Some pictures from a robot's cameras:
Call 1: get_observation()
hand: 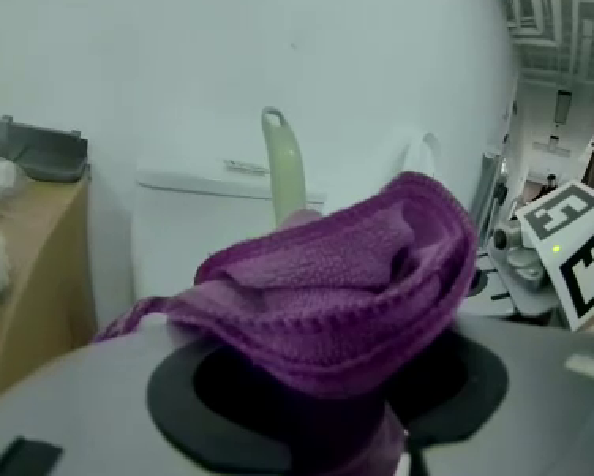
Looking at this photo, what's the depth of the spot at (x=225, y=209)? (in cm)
37.4

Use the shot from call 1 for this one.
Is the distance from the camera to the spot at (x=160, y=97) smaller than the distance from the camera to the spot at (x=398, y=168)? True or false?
True

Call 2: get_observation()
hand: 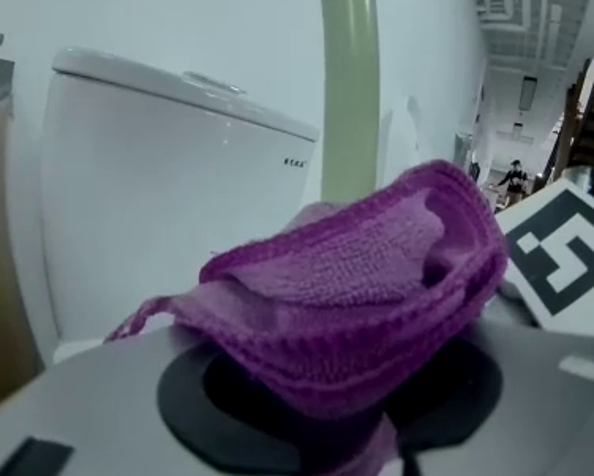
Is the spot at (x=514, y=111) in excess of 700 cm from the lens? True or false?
False

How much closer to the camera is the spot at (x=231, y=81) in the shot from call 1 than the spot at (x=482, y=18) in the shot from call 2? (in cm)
81.8

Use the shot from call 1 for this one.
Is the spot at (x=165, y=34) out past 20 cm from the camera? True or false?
True

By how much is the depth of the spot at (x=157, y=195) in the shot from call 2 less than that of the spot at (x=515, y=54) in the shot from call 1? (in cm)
124.0

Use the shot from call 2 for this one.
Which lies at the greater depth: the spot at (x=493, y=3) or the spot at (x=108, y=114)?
spot at (x=493, y=3)

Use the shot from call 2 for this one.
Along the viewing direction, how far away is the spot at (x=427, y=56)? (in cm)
89.9

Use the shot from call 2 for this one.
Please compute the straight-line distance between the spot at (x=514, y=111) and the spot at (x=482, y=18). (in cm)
276.2

